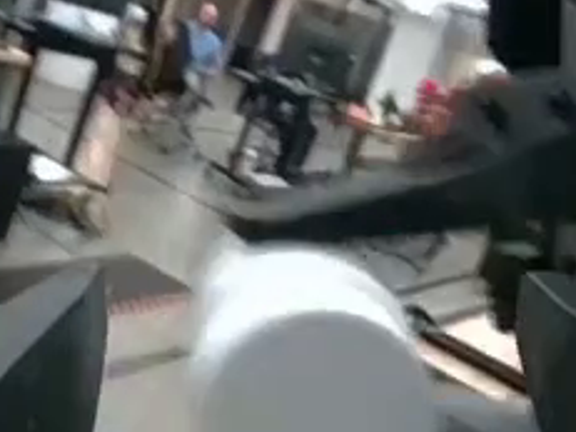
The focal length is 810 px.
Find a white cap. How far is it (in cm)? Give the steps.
Position in the image: (310, 378)
Edges: (192, 408), (430, 380)
Apparent size = sqrt((430 - 192)**2 + (408 - 380)**2) = 240 px
True size ~ 3.7 cm
Depth = focal length * true size / apparent size = 810 * 3.7 / 240 = 12.5 cm
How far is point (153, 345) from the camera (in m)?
3.533
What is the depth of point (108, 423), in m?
2.805
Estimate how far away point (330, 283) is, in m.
0.139
